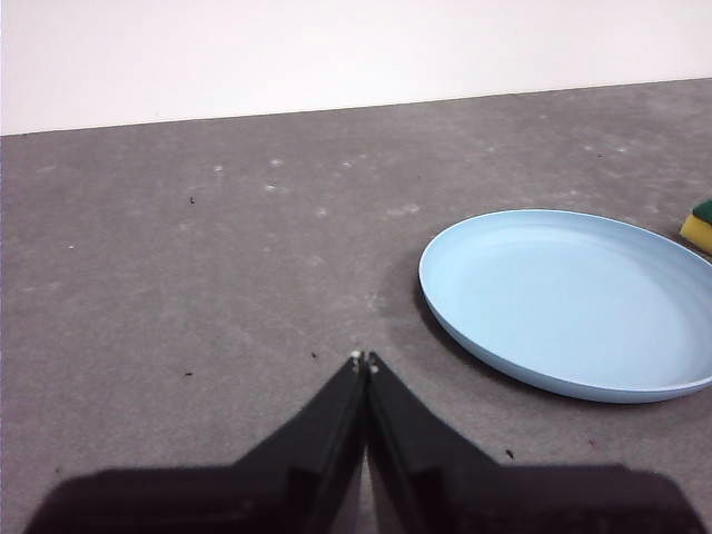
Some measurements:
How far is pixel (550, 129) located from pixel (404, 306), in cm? 45.7 centimetres
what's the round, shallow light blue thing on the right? A plate
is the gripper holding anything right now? No, nothing
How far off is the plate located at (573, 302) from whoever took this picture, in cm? 35.3 centimetres
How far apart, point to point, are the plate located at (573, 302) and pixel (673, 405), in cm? 9.3 centimetres
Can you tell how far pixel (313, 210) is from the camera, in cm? 48.4 centimetres
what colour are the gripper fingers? The gripper fingers are black.
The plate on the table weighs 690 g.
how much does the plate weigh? The plate weighs 690 g.
